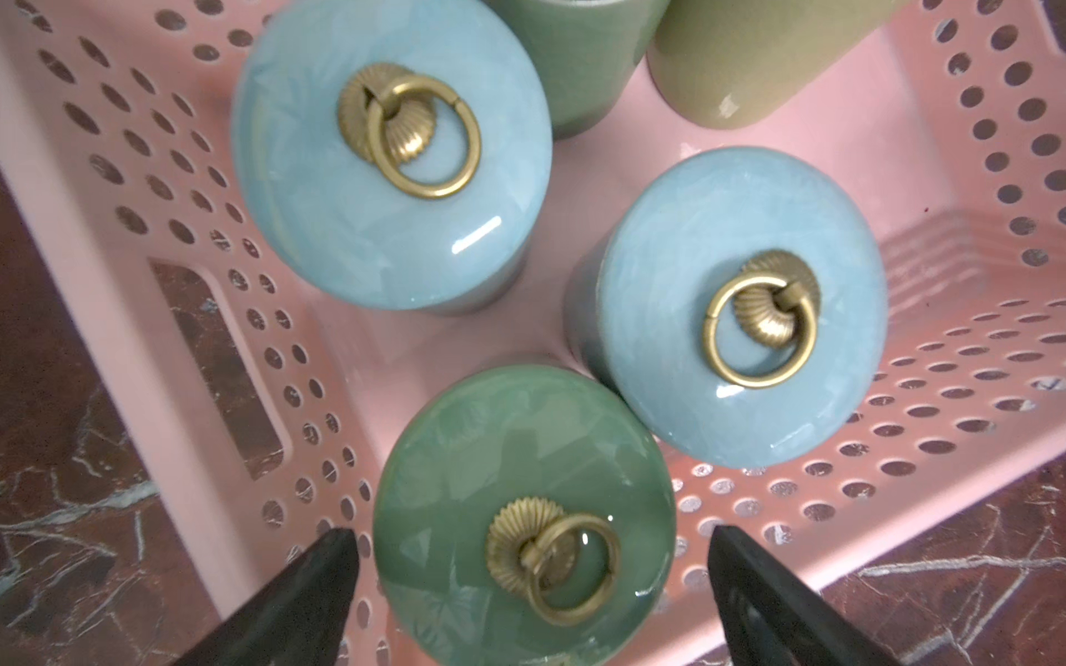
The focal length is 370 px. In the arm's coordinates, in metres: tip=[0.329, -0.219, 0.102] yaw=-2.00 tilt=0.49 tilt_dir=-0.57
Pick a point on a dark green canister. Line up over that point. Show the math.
Dark green canister: at (518, 460)
Spot straight below the gripper: (532, 542)
Offset right in the image ≈ -0.003 m
Offset up in the image ≈ 0.022 m
Image right, in the arm's axes = (cos(yaw), sin(yaw)) = (cos(-2.00), sin(-2.00)) = (-0.416, -0.909)
Image up, in the arm's axes = (-sin(yaw), cos(yaw)) = (0.909, -0.416)
Move = offset right × image right + offset up × image up = -0.003 × (-0.416, -0.909) + 0.022 × (0.909, -0.416) = (0.021, -0.006) m
Target = tip + move = (0.329, -0.219) + (0.021, -0.006) = (0.350, -0.225) m
Length of the move = √(0.021² + (-0.006)²) = 0.022 m
Already lined up (within 0.02 m)? 0.022 ≥ 0.02, so no
